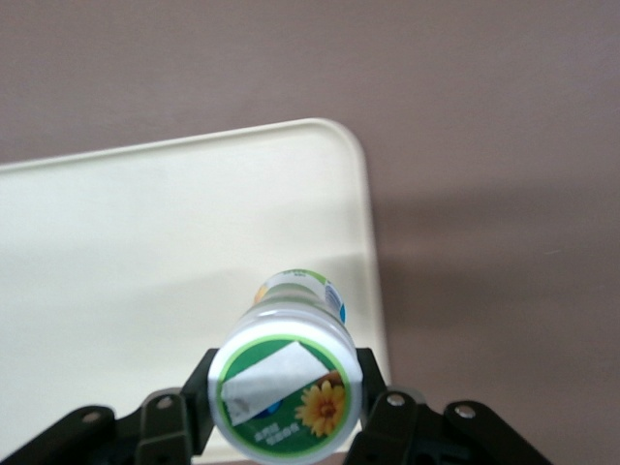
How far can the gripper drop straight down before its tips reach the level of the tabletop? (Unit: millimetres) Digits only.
137
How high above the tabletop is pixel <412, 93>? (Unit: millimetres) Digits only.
0
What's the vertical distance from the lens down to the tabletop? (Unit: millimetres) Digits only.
277
